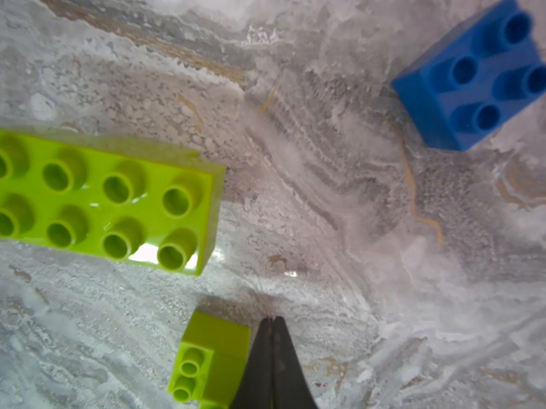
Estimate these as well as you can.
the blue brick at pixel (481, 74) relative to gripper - 6.7 cm to the right, 8.9 cm up, 2.0 cm forward.
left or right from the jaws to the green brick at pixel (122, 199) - Left.
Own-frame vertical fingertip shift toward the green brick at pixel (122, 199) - Up.
